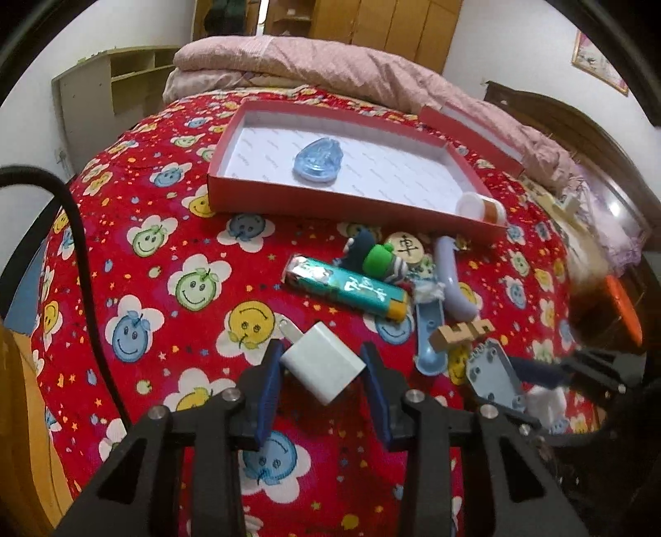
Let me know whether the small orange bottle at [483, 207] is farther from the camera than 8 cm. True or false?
true
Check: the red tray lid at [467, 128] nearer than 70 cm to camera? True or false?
true
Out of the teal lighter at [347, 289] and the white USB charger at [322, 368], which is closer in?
the white USB charger
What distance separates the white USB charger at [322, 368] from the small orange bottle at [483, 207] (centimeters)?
20.6 cm
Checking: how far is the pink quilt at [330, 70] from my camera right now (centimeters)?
58.5 cm
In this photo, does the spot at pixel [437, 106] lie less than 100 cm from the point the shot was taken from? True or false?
true
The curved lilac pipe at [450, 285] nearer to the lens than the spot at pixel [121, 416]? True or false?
false
